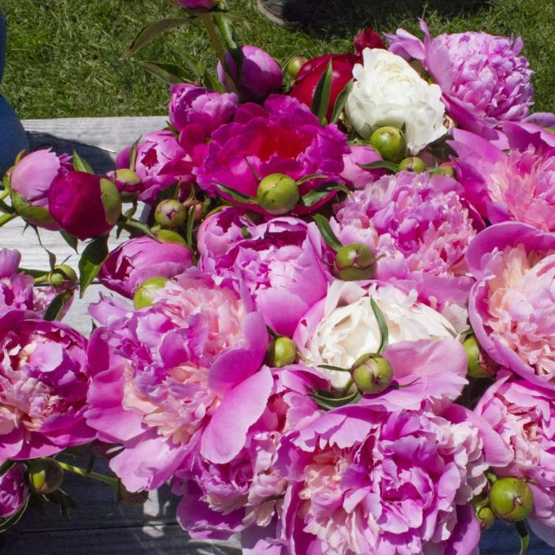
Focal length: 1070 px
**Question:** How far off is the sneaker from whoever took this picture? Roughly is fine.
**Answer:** 206 centimeters

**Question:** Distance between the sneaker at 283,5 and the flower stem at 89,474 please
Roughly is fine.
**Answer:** 146 centimeters

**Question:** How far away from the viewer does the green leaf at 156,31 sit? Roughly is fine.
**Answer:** 77 centimeters

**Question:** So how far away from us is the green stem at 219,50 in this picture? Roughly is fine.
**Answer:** 81 centimeters

